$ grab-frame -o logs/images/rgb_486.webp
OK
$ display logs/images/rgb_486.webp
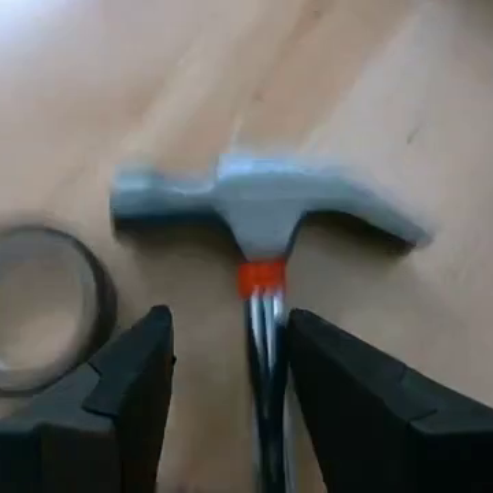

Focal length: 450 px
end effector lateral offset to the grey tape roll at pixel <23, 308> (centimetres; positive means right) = -5
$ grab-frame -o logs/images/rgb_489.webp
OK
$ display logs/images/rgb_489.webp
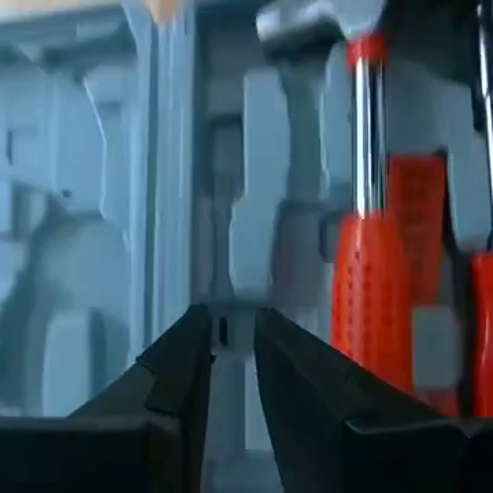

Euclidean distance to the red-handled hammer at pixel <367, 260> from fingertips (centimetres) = 5
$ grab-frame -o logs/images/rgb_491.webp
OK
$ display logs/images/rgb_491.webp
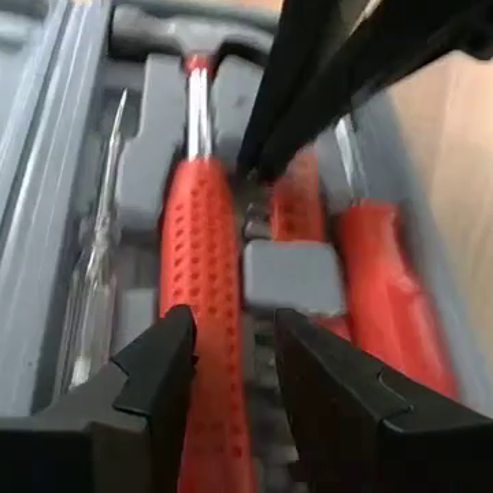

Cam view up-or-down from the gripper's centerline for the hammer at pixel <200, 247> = up
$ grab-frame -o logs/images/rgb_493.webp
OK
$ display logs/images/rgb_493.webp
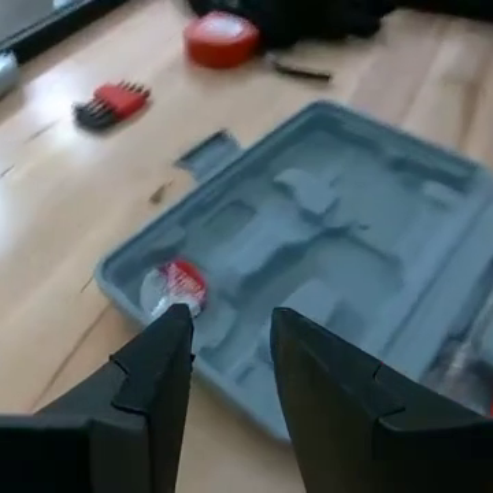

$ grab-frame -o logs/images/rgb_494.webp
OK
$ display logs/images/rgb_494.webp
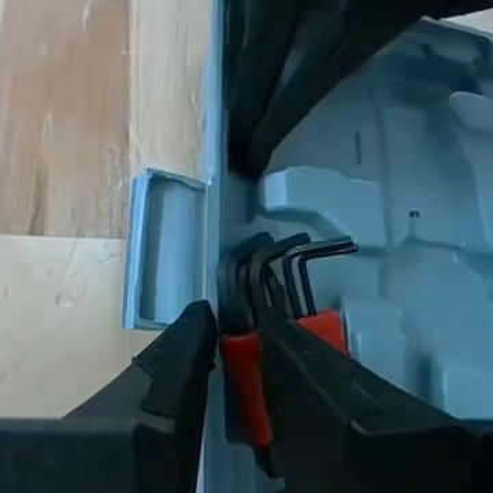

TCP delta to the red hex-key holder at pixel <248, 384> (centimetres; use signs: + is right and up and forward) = [0, -1, -1]
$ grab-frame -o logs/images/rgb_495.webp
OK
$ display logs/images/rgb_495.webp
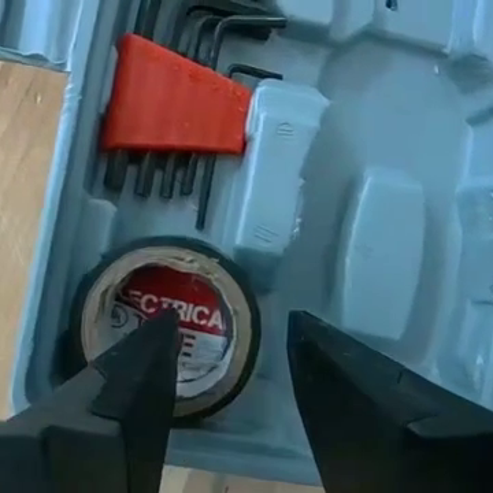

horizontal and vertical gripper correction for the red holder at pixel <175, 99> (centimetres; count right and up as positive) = [-1, 5]
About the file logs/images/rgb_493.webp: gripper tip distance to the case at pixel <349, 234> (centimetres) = 15
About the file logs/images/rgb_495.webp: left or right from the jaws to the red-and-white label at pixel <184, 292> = left
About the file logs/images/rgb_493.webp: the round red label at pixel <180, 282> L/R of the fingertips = left
